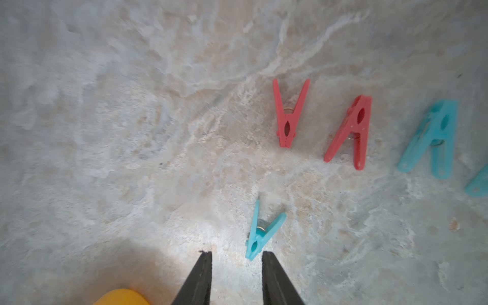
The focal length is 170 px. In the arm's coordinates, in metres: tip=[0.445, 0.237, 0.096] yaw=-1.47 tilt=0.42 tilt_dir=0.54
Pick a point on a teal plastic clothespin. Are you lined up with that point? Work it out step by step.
Teal plastic clothespin: at (260, 235)
Spot straight below the gripper: (252, 208)
Offset right in the picture ≈ 0.008 m
Offset up in the picture ≈ -0.022 m
Picture right, in the arm's axes = (cos(yaw), sin(yaw)) = (cos(-1.47), sin(-1.47)) = (0.101, -0.995)
Picture up, in the arm's axes = (-sin(yaw), cos(yaw)) = (0.995, 0.101)
Move = offset right × picture right + offset up × picture up = 0.008 × (0.101, -0.995) + (-0.022) × (0.995, 0.101) = (-0.021, -0.010) m
Goal = tip + move = (0.445, 0.237) + (-0.021, -0.010) = (0.424, 0.227) m
Length of the move = √((-0.021)² + (-0.010)²) = 0.023 m
Lined up (within 0.02 m)? 0.023 ≥ 0.02, so no
